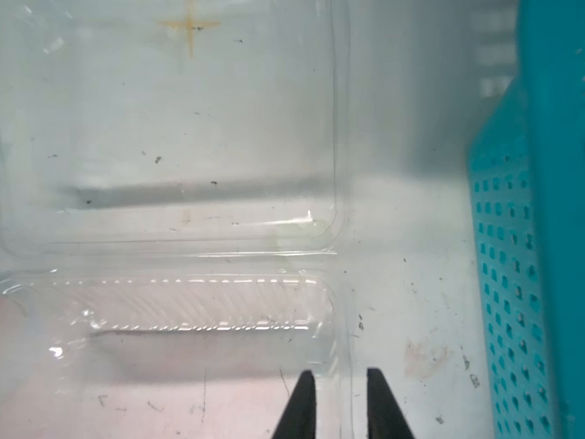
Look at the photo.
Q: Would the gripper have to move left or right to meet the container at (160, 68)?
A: left
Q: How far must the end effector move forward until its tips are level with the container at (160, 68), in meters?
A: about 0.128 m
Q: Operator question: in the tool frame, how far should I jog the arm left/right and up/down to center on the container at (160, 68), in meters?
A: 0.105 m to the left; 0.085 m up
